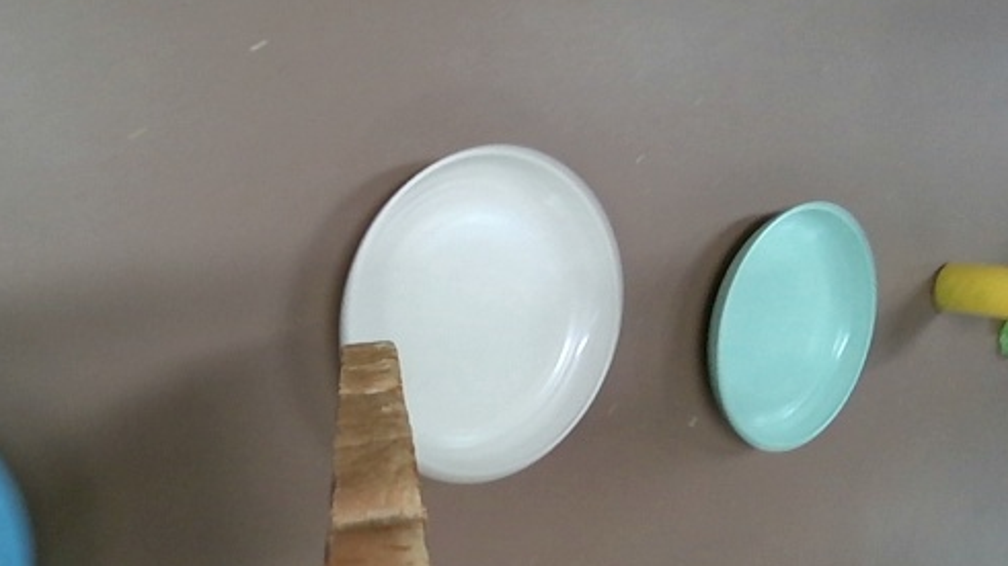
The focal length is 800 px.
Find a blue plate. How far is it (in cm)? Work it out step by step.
Pixel: (795, 304)
Edge pixels: (769, 450), (814, 204)
Size in pixels = √((814 − 769)² + (450 − 204)²) = 250 px
Real size ≈ 20.1 cm
Depth = focal length × real size / size in pixels = 800 × 20.1 / 250 = 64.3 cm
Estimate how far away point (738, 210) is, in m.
0.610
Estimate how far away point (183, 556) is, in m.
0.427
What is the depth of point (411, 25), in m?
0.442
